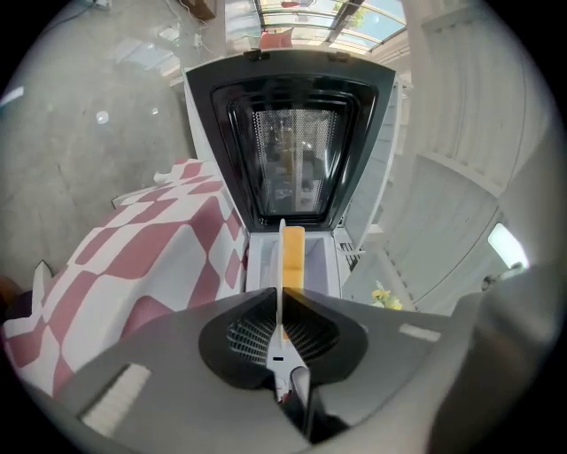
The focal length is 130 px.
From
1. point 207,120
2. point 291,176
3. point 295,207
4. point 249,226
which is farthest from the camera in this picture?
point 249,226

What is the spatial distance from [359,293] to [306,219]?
146.28 inches

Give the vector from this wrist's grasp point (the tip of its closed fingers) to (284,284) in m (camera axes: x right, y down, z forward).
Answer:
(-0.004, 0.006, 0.008)

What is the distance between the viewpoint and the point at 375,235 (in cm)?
208.5

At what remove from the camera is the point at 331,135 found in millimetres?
158

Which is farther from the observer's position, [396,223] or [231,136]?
[396,223]

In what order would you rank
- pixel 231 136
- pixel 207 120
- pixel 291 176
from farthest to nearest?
pixel 291 176
pixel 231 136
pixel 207 120

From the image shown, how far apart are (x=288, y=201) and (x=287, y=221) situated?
0.062 meters

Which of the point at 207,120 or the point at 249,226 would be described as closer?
the point at 207,120

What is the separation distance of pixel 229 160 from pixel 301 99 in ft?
0.429

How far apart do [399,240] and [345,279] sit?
2.271 metres

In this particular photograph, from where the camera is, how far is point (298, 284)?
119mm

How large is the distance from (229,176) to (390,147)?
1.385 m

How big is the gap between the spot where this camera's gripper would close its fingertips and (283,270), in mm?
13

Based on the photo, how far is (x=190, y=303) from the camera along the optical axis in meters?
0.136

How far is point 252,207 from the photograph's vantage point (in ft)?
0.934

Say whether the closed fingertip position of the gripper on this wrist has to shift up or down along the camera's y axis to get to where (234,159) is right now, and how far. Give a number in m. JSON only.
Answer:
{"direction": "up", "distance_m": 0.148}

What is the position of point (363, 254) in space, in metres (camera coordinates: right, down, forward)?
(1.757, 0.693, 2.521)

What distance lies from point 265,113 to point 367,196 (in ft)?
5.166

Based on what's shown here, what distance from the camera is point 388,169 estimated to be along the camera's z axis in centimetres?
98.8

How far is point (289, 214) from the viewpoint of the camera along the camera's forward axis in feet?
1.018

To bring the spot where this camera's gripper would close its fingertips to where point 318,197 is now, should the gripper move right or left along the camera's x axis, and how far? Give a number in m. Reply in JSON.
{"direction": "right", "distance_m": 0.068}

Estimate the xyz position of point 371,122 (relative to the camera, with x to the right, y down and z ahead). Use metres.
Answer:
(0.117, -0.127, 0.129)

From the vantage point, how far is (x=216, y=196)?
21.8 centimetres

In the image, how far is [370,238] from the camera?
213.3cm

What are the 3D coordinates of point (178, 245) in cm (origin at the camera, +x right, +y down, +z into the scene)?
(-11.6, 2.7, 12.9)
